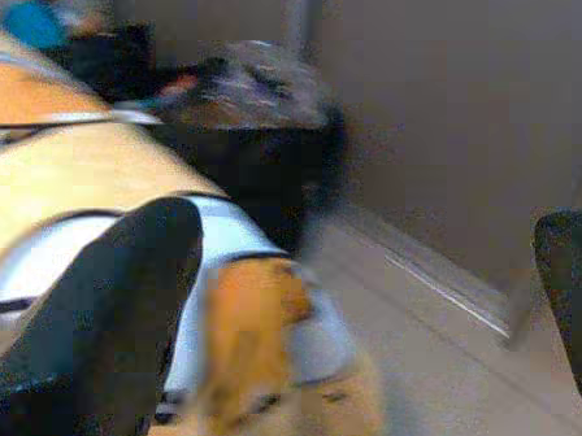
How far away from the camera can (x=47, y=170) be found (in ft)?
0.882

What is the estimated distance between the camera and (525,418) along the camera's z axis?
2.833 feet

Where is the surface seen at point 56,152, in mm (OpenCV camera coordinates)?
(-122, -34, 283)

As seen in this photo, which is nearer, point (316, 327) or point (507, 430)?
point (316, 327)

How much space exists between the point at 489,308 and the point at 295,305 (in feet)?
2.546

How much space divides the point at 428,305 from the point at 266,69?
55.8 centimetres

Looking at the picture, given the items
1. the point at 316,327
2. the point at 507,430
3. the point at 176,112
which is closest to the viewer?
the point at 316,327

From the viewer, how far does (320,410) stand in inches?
16.33

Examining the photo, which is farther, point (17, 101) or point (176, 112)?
point (176, 112)

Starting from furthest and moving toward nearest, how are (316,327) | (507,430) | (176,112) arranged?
(176,112), (507,430), (316,327)

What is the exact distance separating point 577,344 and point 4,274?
21.1 cm

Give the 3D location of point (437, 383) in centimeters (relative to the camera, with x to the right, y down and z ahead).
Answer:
(24.9, 28.2, 90.9)

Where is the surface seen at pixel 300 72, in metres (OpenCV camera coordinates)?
(0.019, -0.288, 1.038)

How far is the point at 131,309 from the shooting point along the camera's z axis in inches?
2.81

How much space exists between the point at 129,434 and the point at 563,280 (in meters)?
0.073

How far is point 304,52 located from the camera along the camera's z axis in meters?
1.052

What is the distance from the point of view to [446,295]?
1048mm

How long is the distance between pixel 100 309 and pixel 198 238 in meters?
0.036

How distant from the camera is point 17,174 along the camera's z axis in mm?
261

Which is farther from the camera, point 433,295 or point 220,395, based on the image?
point 433,295

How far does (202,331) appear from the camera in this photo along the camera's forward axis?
258 millimetres

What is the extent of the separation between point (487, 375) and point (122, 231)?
0.951 meters

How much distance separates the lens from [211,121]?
1010mm
